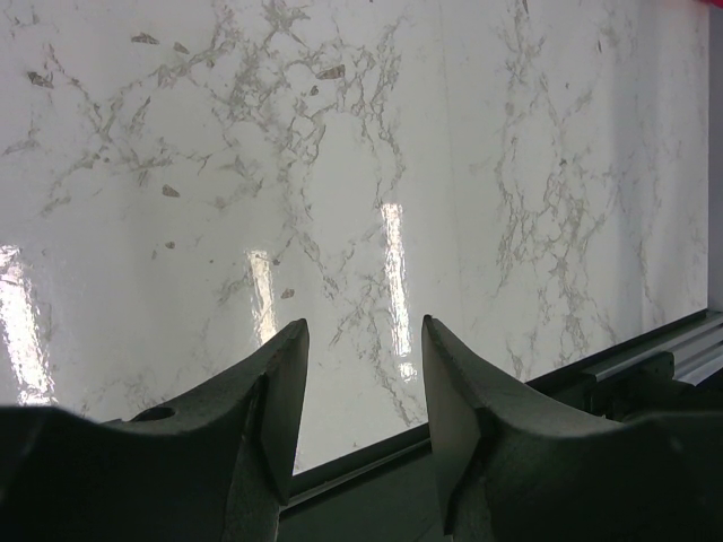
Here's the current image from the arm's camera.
Note to self: check how much farther point (643, 18) is from the camera than point (410, 368). No need to be exact. Write numbers in words.
Answer: One hundred fifty-five millimetres.
Note to self: check how much farther point (516, 160) is from the camera than point (129, 150). No need to be exact. Write numbers in words.
Answer: One hundred seventy-six millimetres.
Note to self: check how much farther point (633, 238) is from the camera than point (322, 111). No need to be exact. Write numbers in words.
Answer: Two hundred thirty-four millimetres.
depth of point (270, 44)
No need to be exact. Write numbers in words.
Answer: Three hundred five millimetres.
So how far is point (633, 238) from point (516, 160)? No need to be exact. Write numbers in words.
Answer: Two hundred thirty-six millimetres.
